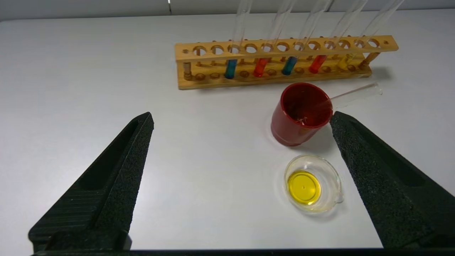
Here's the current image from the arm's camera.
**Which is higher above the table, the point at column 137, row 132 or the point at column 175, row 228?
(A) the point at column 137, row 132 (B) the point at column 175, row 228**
A

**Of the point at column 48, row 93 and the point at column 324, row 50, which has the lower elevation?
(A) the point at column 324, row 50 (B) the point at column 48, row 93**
B

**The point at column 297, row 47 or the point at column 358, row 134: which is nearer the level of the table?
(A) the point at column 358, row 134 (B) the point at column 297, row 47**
B

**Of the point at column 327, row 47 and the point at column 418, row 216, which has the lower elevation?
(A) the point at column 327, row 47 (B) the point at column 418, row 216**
A

